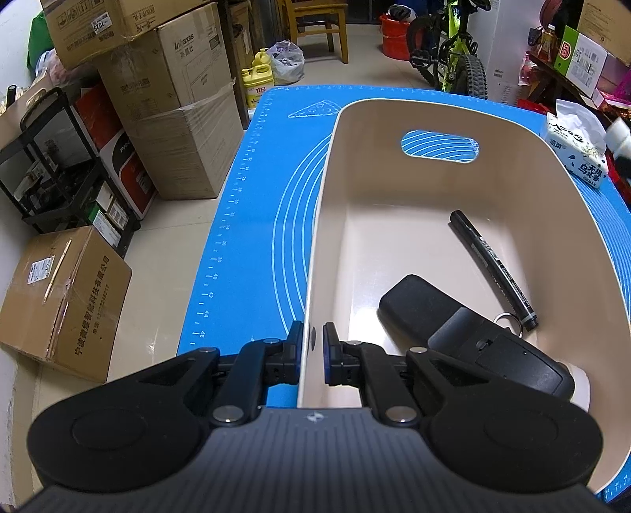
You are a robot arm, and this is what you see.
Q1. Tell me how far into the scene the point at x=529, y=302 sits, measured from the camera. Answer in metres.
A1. 0.224 metres.

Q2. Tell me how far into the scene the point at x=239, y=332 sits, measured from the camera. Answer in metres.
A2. 0.242 metres.

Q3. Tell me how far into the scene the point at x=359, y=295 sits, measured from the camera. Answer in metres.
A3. 0.255 metres.

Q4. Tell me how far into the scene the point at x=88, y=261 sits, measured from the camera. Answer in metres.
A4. 0.621 metres.

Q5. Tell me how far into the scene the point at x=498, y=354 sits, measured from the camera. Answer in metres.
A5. 0.152 metres.

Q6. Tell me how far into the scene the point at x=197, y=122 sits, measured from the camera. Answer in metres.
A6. 0.774 metres.

